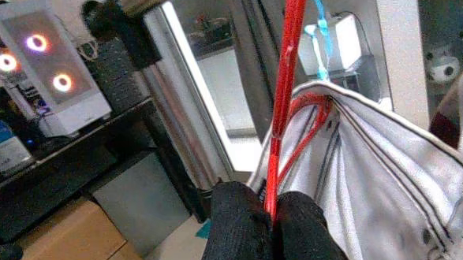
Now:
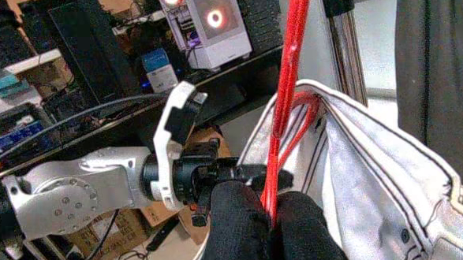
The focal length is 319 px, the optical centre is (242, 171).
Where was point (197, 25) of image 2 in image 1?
[41, 91]
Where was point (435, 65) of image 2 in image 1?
hidden
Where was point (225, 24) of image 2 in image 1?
[76, 87]
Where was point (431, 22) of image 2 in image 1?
[267, 66]
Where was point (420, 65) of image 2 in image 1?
[269, 102]
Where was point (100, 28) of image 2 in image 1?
out of view
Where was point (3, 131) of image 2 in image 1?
out of view
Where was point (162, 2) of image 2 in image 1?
out of view
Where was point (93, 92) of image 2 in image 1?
out of view
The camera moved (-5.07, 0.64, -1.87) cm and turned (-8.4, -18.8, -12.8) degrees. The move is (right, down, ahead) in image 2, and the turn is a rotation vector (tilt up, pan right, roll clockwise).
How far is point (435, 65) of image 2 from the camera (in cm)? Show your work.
In image 1: hidden, so can't triangulate
Depth by eye ≈ 94.5 cm
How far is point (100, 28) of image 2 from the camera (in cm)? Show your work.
In image 1: out of view, so can't triangulate
Depth by eye ≈ 105.9 cm
